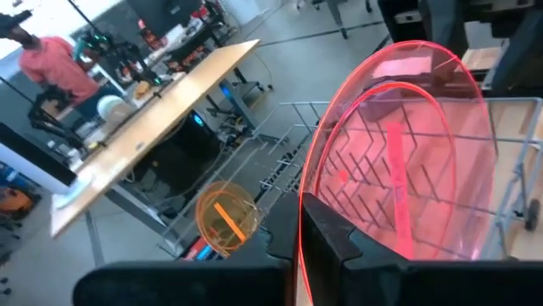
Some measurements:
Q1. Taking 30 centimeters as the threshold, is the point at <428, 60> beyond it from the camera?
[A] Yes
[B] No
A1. B

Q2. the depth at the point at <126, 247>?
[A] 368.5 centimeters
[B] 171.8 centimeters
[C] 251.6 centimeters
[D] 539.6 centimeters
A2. C

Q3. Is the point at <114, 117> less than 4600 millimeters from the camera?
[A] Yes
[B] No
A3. A

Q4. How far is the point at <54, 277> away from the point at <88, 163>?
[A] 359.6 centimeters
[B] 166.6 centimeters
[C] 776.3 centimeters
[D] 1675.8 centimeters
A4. B

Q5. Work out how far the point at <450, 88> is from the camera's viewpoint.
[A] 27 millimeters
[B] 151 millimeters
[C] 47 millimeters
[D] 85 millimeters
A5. B

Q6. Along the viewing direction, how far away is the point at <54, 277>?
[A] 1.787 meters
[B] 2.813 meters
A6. B

